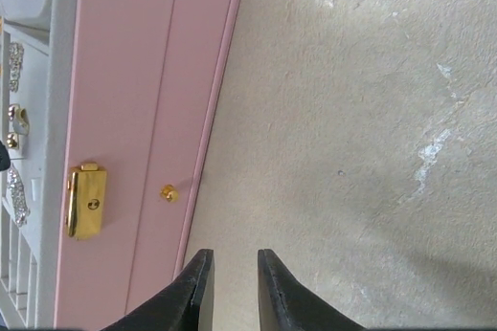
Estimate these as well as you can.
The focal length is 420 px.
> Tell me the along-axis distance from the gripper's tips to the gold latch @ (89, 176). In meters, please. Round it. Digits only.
0.05
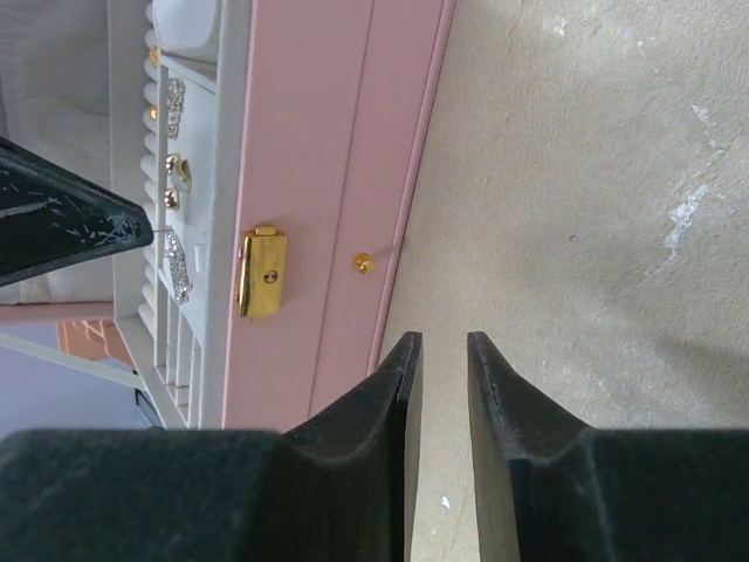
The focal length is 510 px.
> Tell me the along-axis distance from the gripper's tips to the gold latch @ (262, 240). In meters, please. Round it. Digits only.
0.05
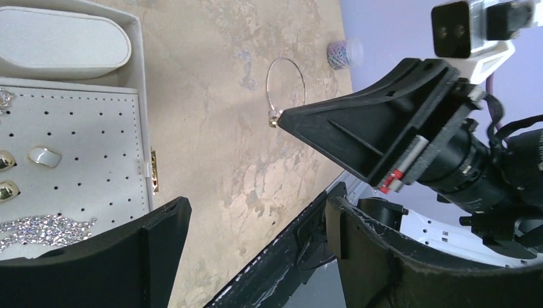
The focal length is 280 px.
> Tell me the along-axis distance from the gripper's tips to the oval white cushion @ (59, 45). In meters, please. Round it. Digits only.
0.07
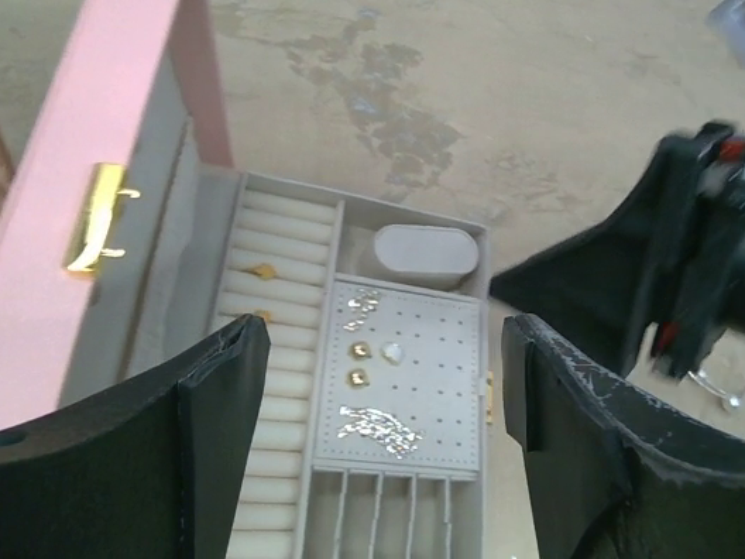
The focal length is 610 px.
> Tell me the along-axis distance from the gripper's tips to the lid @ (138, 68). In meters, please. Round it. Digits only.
0.08
